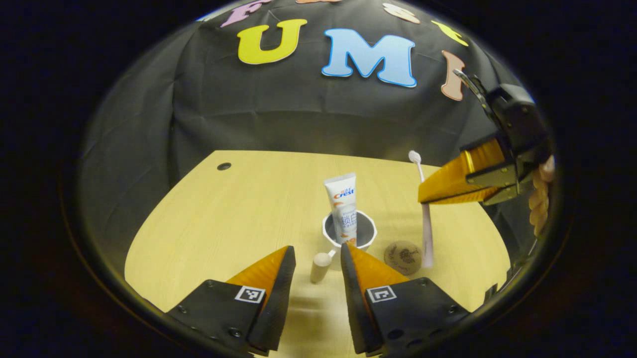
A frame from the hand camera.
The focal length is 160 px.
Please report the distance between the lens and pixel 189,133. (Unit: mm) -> 588
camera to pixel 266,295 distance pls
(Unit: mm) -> 67
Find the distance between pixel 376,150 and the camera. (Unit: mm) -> 641
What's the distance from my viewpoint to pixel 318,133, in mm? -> 610
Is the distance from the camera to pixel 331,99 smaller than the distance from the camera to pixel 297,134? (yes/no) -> Yes.
